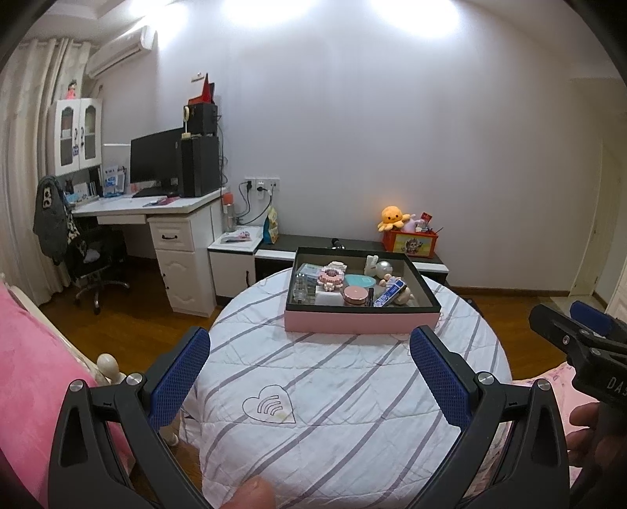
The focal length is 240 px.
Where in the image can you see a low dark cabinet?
(353, 245)

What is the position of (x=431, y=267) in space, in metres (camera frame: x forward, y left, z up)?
(1.302, -0.737, -0.060)

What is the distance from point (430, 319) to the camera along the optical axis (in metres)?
0.384

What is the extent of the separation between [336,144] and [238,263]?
0.948 metres

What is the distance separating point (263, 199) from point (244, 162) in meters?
0.288

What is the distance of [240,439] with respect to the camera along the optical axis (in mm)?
215

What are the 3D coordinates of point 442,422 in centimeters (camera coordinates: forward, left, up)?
(22.6, -17.8, -21.9)

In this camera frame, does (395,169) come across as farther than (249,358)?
Yes

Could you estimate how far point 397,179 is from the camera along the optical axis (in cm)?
144.1

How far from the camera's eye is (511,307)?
1525mm

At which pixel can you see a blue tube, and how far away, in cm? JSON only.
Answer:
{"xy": [389, 294], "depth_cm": 44.6}

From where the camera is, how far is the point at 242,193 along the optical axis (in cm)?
157.1

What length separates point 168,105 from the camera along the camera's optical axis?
1.333 m

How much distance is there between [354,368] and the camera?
33.0cm

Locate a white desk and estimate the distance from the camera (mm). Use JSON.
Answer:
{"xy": [157, 212], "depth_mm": 1116}

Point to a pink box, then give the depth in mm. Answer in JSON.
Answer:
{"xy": [363, 323], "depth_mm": 390}

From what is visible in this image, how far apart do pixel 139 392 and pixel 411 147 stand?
1.659m

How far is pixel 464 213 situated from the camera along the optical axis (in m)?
1.471

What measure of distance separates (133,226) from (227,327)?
2.037 metres

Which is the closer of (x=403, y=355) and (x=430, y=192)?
(x=403, y=355)

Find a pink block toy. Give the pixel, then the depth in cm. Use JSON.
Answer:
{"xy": [331, 277], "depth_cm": 46.8}

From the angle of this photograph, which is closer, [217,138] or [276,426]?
[276,426]

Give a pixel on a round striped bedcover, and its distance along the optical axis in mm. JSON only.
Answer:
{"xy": [333, 411], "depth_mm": 259}
